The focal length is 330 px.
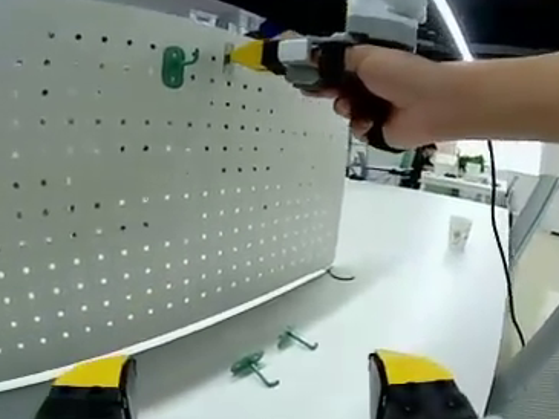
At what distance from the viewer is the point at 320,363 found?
350 mm

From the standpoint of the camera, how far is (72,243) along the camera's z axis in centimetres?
25.2

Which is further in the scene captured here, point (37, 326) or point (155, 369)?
point (155, 369)

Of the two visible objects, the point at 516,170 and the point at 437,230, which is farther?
the point at 516,170

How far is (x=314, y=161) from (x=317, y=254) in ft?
0.575

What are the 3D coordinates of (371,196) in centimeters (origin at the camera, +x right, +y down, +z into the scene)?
(45.9, -6.4, 157.2)

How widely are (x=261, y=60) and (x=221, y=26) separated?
9.055 feet

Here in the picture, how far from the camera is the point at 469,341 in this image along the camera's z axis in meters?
0.388

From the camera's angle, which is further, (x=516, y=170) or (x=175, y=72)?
(x=516, y=170)

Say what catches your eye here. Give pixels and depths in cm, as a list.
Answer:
- white table [398,294]: 54.3 cm

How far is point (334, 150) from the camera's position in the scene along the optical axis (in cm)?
56.1

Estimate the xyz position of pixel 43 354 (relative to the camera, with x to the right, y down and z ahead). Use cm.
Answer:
(-23.2, 14.8, 23.7)

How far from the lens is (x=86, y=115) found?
0.239 metres

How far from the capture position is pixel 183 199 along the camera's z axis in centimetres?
34.1

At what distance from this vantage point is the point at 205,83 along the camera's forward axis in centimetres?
33.0

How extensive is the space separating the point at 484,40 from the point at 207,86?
5.118 metres

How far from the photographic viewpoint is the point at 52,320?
0.800 feet

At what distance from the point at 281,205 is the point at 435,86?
0.302 metres
